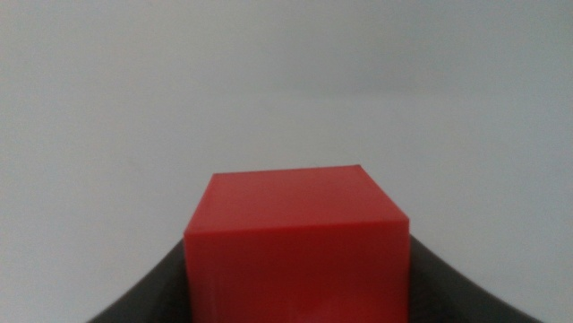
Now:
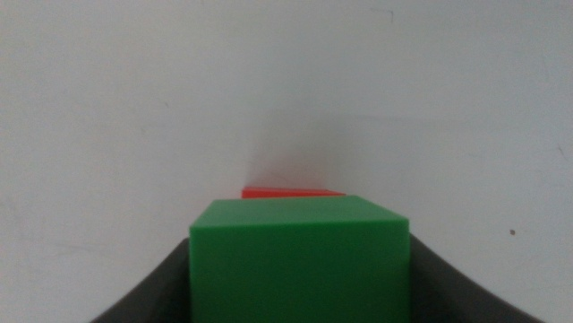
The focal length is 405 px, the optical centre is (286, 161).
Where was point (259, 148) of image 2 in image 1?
out of view
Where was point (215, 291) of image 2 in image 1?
moved
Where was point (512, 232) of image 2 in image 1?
out of view
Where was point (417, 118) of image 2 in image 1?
out of view
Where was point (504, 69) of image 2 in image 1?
out of view
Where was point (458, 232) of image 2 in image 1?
out of view
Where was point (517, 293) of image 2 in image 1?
out of view
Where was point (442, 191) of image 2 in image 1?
out of view
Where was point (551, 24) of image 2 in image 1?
out of view
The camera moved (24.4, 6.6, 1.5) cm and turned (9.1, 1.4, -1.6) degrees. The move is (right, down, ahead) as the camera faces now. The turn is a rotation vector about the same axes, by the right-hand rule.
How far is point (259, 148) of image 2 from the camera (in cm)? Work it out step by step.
Same point in image 1: out of view, so can't triangulate
Estimated depth ~ 22.4 cm
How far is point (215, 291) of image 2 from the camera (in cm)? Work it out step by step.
Same point in image 1: it moved, so can't triangulate
Estimated depth ~ 9.5 cm
